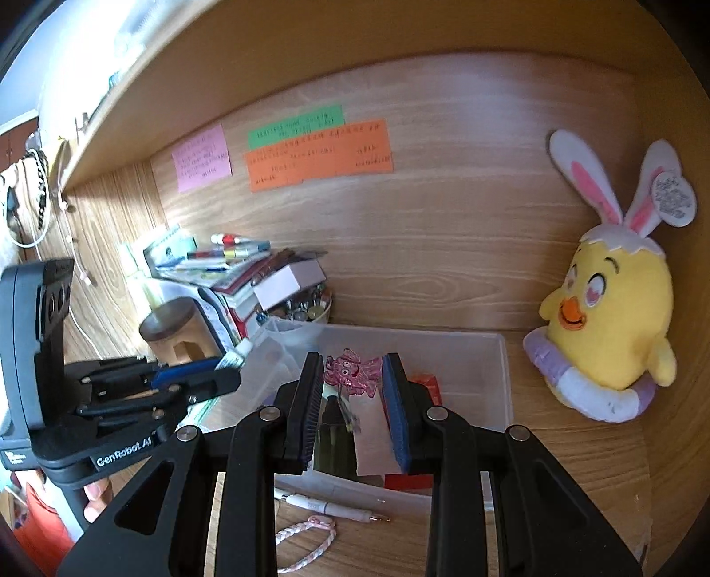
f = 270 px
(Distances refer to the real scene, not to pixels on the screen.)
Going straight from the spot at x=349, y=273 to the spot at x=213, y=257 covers 20.2 cm.
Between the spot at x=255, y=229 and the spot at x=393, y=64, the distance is 30.7 cm.
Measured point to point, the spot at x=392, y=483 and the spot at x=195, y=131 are 52.0 cm apart.
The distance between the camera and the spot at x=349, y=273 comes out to 38.2 cm.
